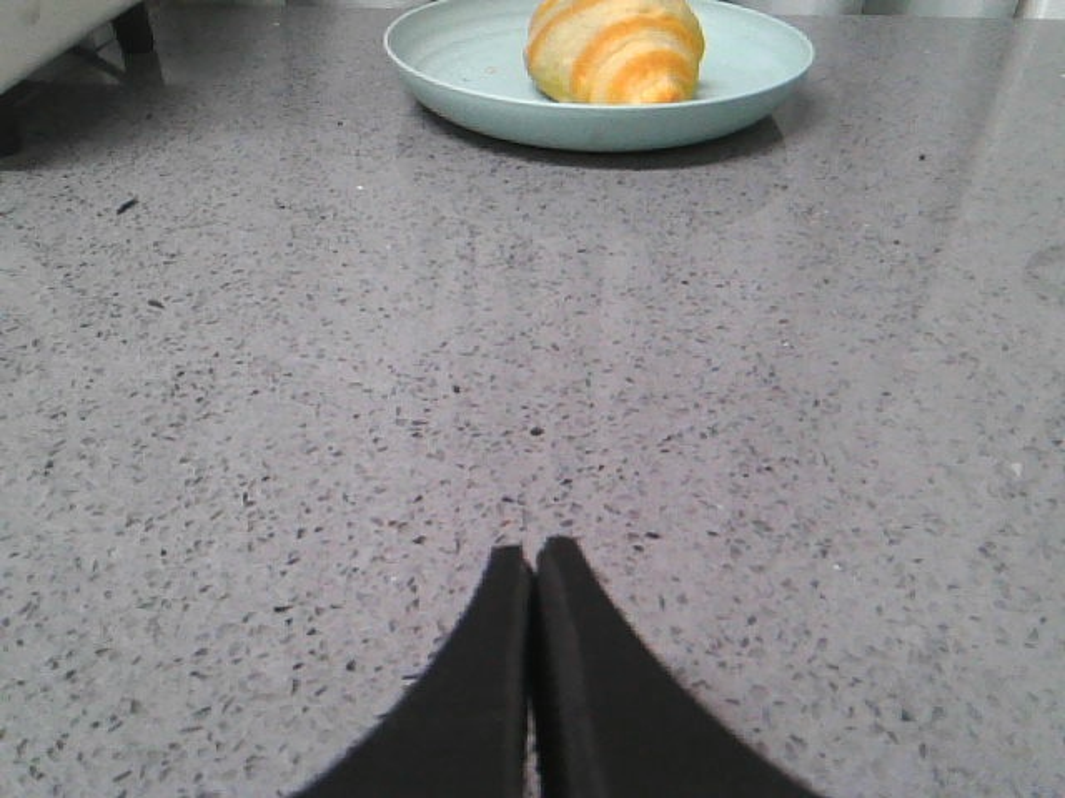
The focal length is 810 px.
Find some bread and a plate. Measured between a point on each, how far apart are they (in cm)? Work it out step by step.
Bread: pixel (614, 47), depth ≈ 35.0 cm
Plate: pixel (468, 68), depth ≈ 43.2 cm
Offset across the image ≈ 7.3 cm
Depth offset = 43.2 - 35.0 = 8.2 cm
Distance = √(offset across the image² + depth offset²) = √(7.3² + 8.2²) = 11.0 cm
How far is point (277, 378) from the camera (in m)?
0.22
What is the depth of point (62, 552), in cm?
17.3
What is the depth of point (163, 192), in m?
0.31
